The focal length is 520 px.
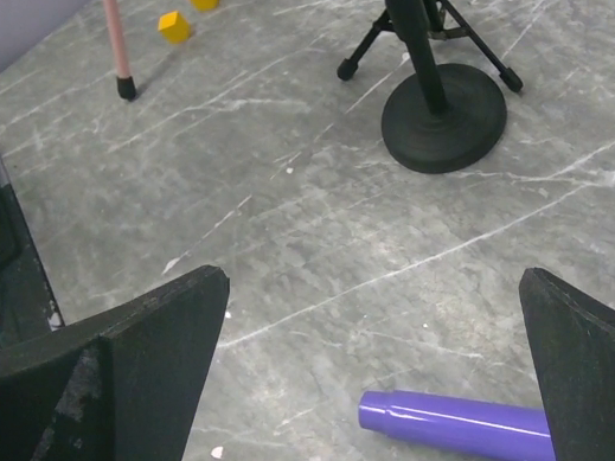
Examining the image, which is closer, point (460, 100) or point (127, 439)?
point (127, 439)

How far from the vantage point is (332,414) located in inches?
14.76

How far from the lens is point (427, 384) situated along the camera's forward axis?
0.353 meters

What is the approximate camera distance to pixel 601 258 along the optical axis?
1.095 feet

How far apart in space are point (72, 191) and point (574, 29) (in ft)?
1.796

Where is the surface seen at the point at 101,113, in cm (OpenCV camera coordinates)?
(-24.5, -14.2, 66.1)

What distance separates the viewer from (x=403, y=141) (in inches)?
17.04

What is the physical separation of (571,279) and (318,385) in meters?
0.200

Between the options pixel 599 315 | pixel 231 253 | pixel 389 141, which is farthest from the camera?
pixel 231 253

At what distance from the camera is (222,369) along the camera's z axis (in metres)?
0.431

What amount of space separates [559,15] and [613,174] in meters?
0.176

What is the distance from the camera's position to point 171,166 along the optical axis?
1.854ft

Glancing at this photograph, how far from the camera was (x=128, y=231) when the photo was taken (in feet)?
1.798

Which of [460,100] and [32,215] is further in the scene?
[32,215]

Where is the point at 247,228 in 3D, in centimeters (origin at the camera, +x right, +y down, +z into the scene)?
(-5.3, -0.2, 48.4)

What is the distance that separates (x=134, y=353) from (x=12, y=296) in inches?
21.18

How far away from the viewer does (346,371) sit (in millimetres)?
383

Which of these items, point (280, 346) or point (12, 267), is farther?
point (12, 267)

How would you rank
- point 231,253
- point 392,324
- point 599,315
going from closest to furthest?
1. point 599,315
2. point 392,324
3. point 231,253

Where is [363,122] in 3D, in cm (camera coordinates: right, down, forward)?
(5.3, -10.1, 48.0)

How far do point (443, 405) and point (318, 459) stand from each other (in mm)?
103

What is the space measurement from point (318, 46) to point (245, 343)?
1.044 ft

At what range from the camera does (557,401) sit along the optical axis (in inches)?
4.36
